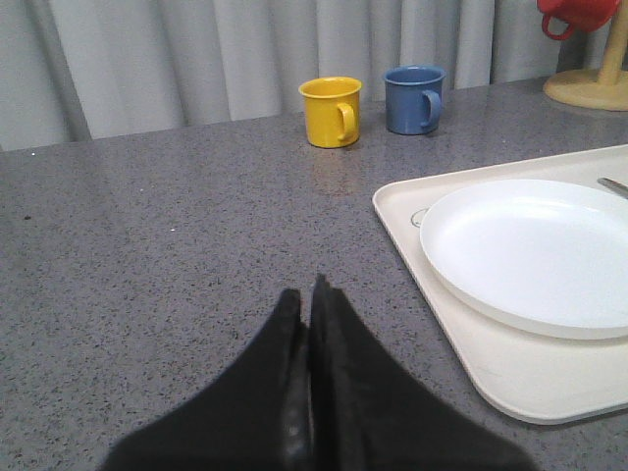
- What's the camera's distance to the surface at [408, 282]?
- 0.367 m
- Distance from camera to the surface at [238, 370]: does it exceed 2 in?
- Yes
